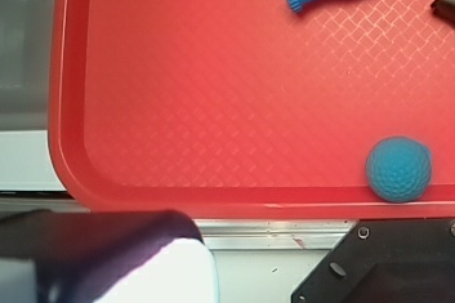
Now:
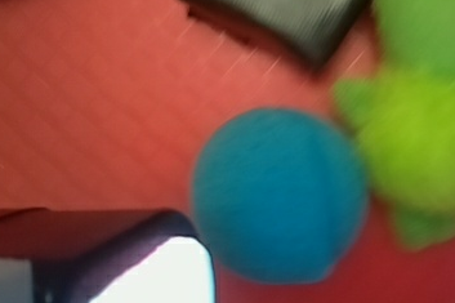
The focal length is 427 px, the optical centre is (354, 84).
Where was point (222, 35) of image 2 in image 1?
[444, 22]
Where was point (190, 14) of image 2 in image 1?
[433, 13]
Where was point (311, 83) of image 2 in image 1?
out of view
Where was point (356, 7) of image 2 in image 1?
out of view
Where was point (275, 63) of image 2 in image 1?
out of view
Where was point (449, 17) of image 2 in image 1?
out of view
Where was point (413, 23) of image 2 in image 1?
out of view
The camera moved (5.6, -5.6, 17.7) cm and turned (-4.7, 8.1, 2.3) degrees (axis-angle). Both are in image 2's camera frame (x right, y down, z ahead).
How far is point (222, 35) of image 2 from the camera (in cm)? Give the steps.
In image 1: (444, 22)
Lens distortion: small
Corrected for the turn = (444, 22) rotated by (4.7, -8.1, -2.3) degrees = (380, -15)
Shift in x = 380 − 222 = 158 px
Pixels from centre = 380 − 354 = 26 px
Depth = (focal length × move right − pixels from centre × move ahead) ÷ shift = (427 × 5.6 − 26 × 17.7) ÷ 158 = (2391.2 − 460.2) ÷ 158 = 1931 ÷ 158 = 12.2 cm
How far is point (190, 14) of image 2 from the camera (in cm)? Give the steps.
In image 1: (433, 13)
Lens distortion: small
Corrected for the turn = (433, 13) rotated by (4.7, -8.1, -2.3) degrees = (369, -24)
Shift in x = 369 − 190 = 179 px
Pixels from centre = 369 − 354 = 15 px
Depth = (focal length × move right − pixels from centre × move ahead) ÷ shift = (427 × 5.6 − 15 × 17.7) ÷ 179 = (2391.2 − 265.5) ÷ 179 = 2125.7 ÷ 179 = 11.9 cm
